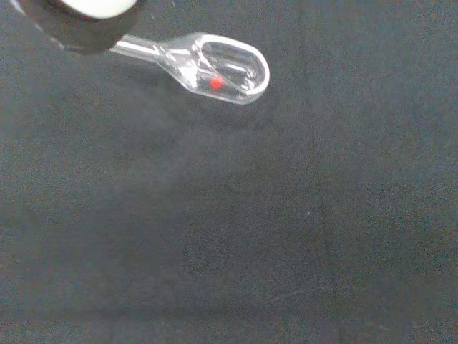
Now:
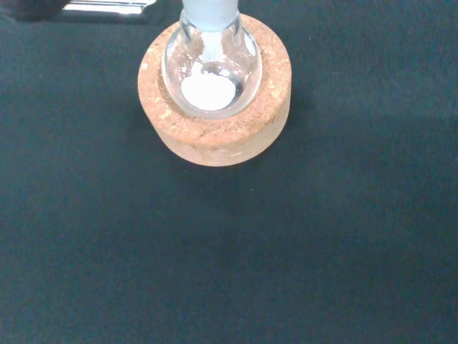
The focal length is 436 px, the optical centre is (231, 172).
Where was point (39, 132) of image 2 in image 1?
out of view
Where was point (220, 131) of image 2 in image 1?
out of view
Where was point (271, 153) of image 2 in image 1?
out of view
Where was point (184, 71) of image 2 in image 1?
out of view
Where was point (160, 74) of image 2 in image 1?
out of view
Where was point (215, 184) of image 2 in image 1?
out of view
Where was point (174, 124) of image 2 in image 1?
out of view
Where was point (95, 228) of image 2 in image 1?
out of view
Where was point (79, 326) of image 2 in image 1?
out of view
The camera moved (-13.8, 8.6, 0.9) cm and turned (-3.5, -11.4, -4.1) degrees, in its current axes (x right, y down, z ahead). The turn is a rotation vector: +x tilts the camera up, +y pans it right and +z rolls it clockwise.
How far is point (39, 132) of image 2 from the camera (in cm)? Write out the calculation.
Same point in image 1: out of view, so can't triangulate
Depth by eye ≈ 25.2 cm
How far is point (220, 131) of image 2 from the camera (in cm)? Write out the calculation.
Same point in image 1: out of view, so can't triangulate
Depth by eye ≈ 21.2 cm
